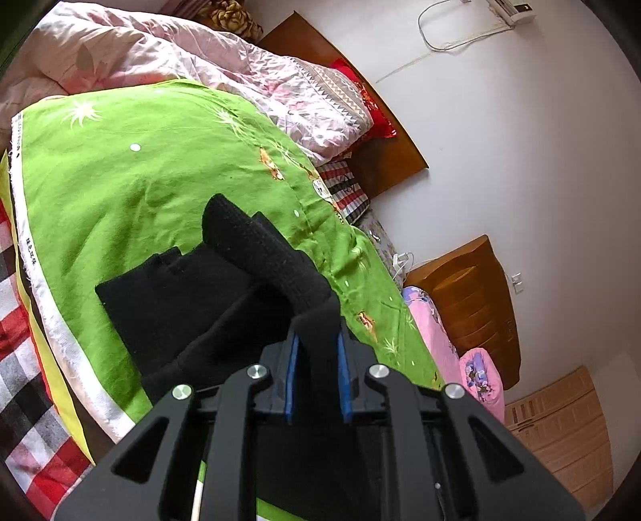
Okay, the surface at (x=475, y=318) versus the surface at (x=481, y=142): which one's closer to the camera?
Answer: the surface at (x=481, y=142)
From this vantage point, how far off is the surface at (x=499, y=402)? Roughly is fine.
Answer: 1.2 m
Could you estimate how far the surface at (x=357, y=128) is from the camera? Roughly is fine.
Answer: 1.1 m
How far apart are the surface at (x=406, y=137) and the surface at (x=442, y=278) in real space, point to point? Roughly is fine.
Answer: 1.0 m
